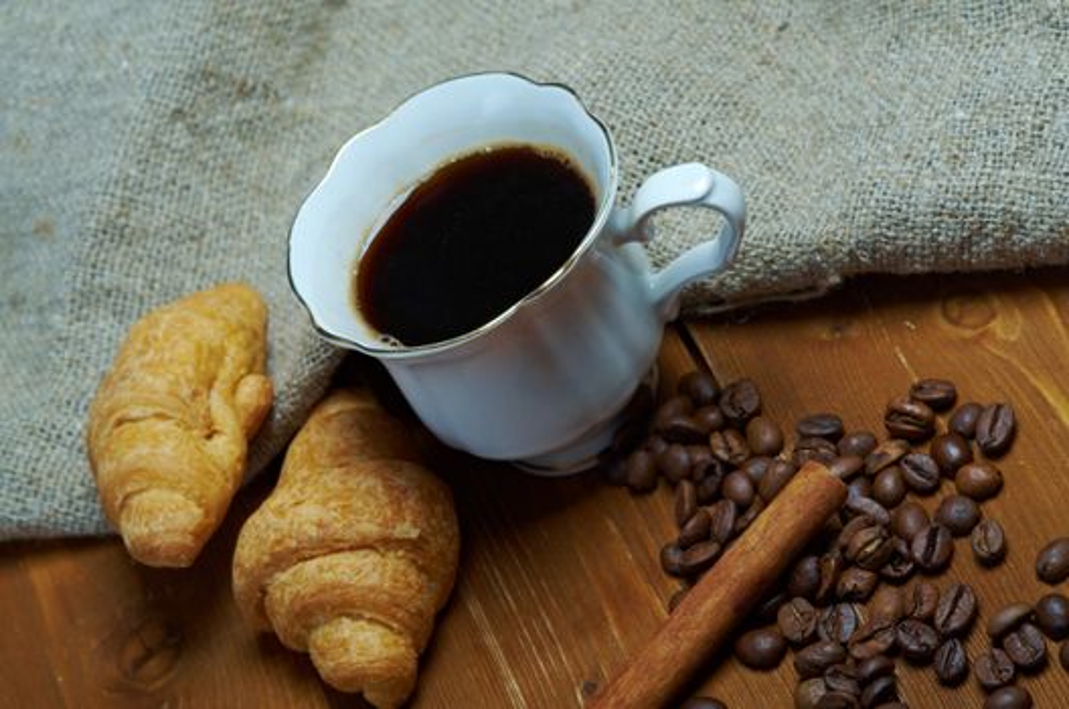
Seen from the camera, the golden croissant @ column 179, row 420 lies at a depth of 53.5 cm.
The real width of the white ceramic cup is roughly 8.3 cm.
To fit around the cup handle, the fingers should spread 2.8 cm.
